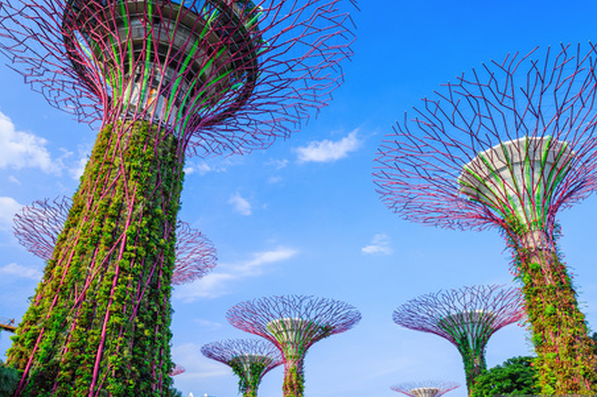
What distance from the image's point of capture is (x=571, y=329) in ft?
33.5

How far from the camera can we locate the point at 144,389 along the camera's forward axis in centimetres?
901

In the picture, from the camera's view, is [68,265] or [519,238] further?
[519,238]

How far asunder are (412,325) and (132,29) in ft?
68.8

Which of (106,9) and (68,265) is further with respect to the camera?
(106,9)

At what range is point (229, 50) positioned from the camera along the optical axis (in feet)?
41.2

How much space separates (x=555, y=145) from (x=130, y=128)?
1064cm

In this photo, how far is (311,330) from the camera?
2321 centimetres

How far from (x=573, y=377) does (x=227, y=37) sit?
10832mm

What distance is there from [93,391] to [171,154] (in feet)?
18.8

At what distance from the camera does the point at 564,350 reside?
10.0 m

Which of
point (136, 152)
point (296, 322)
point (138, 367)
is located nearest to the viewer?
point (138, 367)

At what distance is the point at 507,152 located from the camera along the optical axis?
12.5 meters

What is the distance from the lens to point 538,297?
10.9m

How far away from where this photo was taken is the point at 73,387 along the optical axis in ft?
27.4

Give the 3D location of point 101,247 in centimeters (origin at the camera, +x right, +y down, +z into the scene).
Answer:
(-434, 108, 977)

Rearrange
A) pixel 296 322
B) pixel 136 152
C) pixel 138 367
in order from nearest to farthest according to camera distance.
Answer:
pixel 138 367 < pixel 136 152 < pixel 296 322

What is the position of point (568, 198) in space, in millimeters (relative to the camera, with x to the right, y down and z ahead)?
(7122, 37, 12332)

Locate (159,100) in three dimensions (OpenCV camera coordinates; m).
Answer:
(-3.58, -2.47, 11.77)

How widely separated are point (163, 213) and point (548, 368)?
9.55 metres

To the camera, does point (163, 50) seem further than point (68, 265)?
Yes

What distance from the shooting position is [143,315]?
961 cm

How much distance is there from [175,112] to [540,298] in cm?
1012
